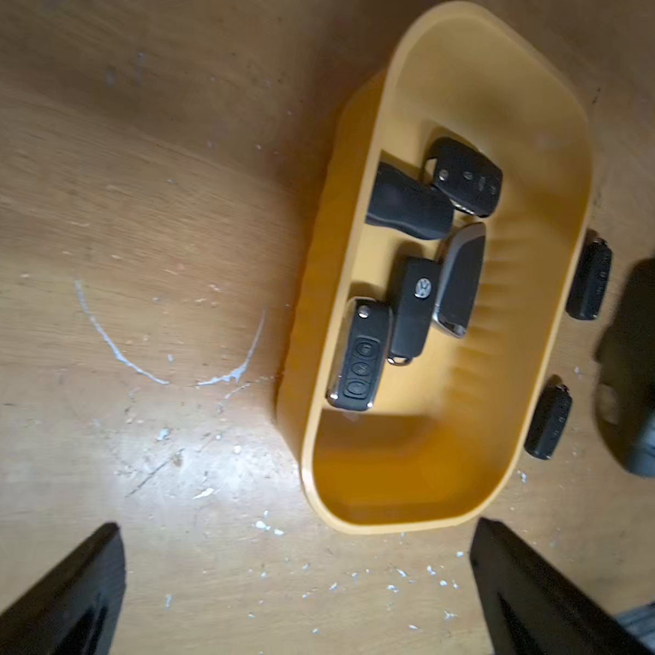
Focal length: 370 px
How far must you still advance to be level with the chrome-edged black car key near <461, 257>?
7.6 in
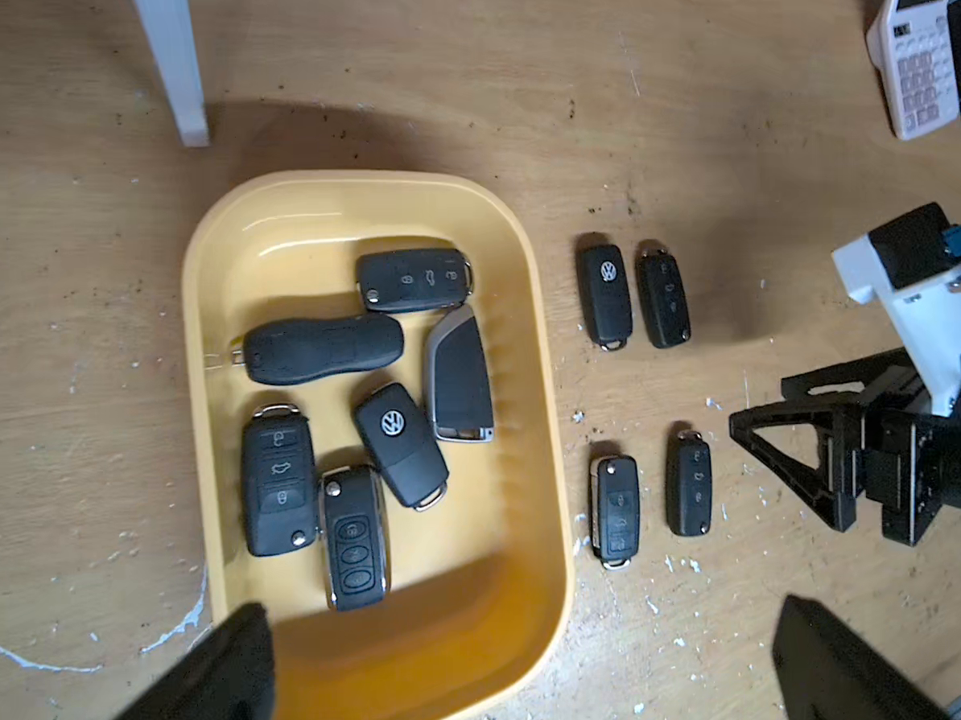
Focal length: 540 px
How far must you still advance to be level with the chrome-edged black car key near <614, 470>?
8.7 in
